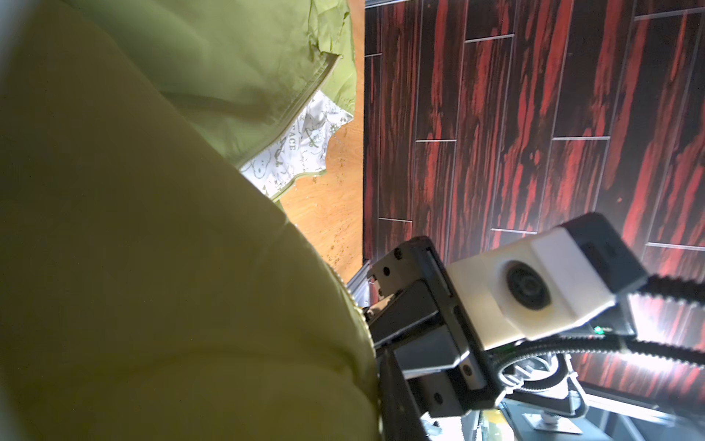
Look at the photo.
[request] Which way must you shift to be aligned with the zipper teeth at 331,66: left or right?
[reply] left
[request] The zipper teeth at 331,66 is how far from the camera?
[reply] 35.6 cm
[request] I want to point straight at the zipper teeth at 331,66. In my camera view, up or down?
[reply] up
